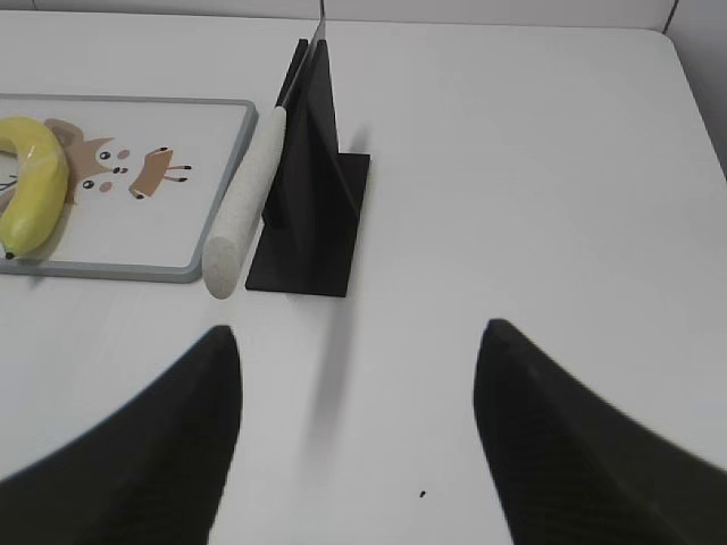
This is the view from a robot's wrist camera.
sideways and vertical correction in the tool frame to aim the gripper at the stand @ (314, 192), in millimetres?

It's 29 mm left and 57 mm down.

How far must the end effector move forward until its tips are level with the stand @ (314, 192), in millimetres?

About 295 mm.

